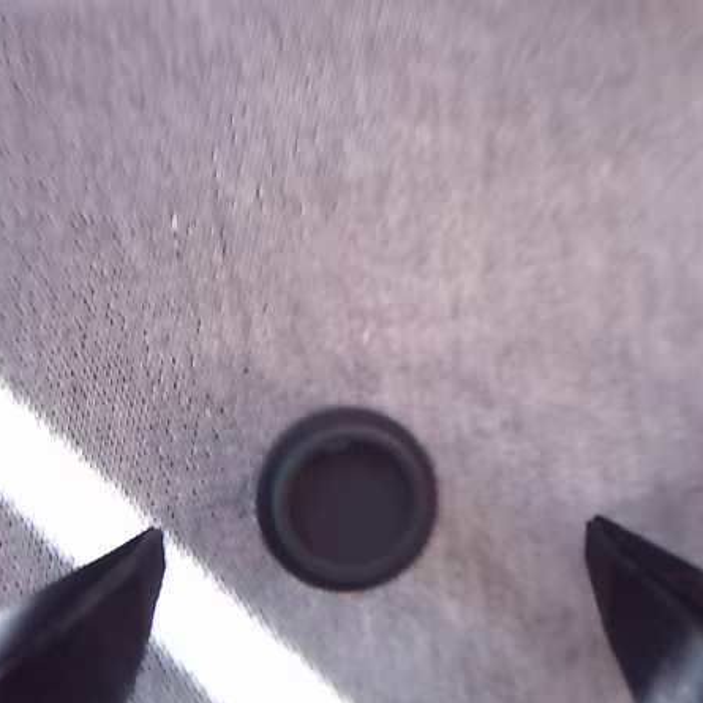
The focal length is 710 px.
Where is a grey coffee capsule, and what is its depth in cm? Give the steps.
Location: (348, 499)
Edges: (258, 481), (436, 517)
Size in the image = √((436 - 258)² + (517 - 481)²) = 182 px
True size ≈ 3.6 cm
Depth = focal length · true size / size in the image = 710 · 3.6 / 182 = 14.0 cm
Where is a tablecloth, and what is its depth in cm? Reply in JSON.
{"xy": [465, 239], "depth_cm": 17.9}
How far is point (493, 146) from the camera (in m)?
0.179
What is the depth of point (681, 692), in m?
0.100
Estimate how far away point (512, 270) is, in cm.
18.1
